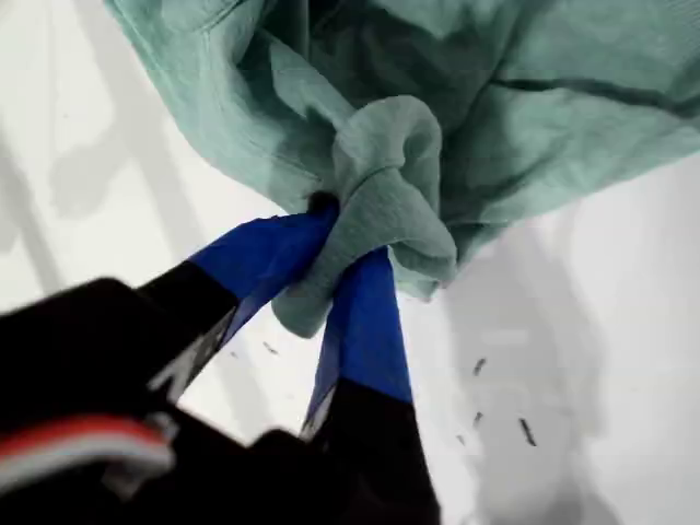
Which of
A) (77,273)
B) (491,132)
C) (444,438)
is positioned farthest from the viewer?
(77,273)

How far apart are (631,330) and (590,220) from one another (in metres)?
0.051

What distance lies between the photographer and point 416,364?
28.0cm

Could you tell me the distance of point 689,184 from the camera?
195mm

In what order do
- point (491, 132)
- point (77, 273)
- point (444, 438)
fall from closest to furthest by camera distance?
point (491, 132)
point (444, 438)
point (77, 273)

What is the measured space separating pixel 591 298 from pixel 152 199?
26.1 centimetres

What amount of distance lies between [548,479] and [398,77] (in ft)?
0.695

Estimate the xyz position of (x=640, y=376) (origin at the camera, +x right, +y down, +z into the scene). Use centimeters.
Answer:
(12.6, 4.9, 23.3)

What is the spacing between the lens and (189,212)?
0.334 metres

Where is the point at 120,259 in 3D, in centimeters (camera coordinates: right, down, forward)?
(-16.0, -0.3, 38.1)

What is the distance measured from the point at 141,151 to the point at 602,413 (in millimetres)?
294

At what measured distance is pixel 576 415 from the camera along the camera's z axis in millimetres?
254

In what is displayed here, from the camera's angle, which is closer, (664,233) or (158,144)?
(664,233)

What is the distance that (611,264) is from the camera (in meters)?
0.219

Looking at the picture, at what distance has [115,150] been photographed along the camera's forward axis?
0.345 meters

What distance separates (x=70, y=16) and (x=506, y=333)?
1.012ft

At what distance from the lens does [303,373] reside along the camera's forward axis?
1.064 feet

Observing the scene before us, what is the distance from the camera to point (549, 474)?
0.275m

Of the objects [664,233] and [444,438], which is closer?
[664,233]

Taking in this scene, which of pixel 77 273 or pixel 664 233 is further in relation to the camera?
pixel 77 273

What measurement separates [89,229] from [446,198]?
280 millimetres

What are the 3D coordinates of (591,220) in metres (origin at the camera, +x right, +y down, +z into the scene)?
(0.098, -0.017, 0.216)

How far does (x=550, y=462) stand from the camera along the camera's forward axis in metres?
0.271
